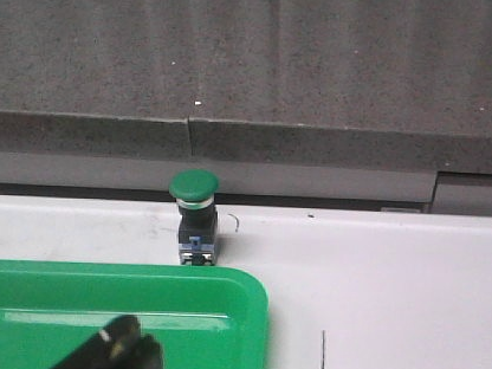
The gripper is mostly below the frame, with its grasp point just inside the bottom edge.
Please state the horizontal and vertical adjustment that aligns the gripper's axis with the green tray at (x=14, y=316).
left 22.9 cm, down 16.8 cm
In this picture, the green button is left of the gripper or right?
left
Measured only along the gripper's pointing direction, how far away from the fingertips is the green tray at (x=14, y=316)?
27.7 cm
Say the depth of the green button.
45.6 cm
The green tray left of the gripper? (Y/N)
Y
